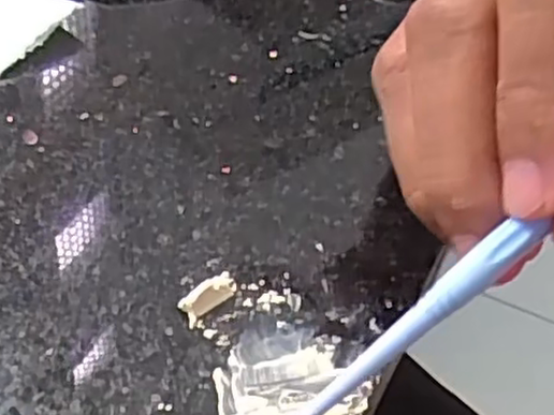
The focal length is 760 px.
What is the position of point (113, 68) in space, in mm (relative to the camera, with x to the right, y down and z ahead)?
(-48, -40, 223)

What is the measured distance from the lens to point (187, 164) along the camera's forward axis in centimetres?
19.7

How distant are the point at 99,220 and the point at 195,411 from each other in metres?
0.056

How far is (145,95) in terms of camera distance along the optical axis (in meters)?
0.216

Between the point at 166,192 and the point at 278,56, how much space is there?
0.224 feet

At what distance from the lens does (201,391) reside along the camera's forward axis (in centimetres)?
14.9

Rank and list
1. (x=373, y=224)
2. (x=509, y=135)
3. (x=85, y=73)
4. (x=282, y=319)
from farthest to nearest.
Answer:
(x=85, y=73), (x=373, y=224), (x=282, y=319), (x=509, y=135)

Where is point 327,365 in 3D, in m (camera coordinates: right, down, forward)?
(0.010, 0.033, 0.158)

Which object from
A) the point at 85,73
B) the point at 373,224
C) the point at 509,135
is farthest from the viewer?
the point at 85,73

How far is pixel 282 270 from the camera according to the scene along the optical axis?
17.5 centimetres

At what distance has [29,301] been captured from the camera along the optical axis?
159 mm

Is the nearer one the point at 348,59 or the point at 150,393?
the point at 150,393

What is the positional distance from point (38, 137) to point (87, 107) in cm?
1.8

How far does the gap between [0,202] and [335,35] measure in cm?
12.0

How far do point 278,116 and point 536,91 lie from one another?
9.1 centimetres

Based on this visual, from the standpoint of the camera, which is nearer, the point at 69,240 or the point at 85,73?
the point at 69,240

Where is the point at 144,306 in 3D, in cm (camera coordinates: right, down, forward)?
(-2.9, 2.1, 16.2)

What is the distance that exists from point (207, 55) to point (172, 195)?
61 millimetres

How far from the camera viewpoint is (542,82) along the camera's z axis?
5.34 inches

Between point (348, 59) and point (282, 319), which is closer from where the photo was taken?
point (282, 319)

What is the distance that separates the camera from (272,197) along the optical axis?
0.192 m

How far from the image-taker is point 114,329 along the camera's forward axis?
15.7cm

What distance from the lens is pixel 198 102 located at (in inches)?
8.51
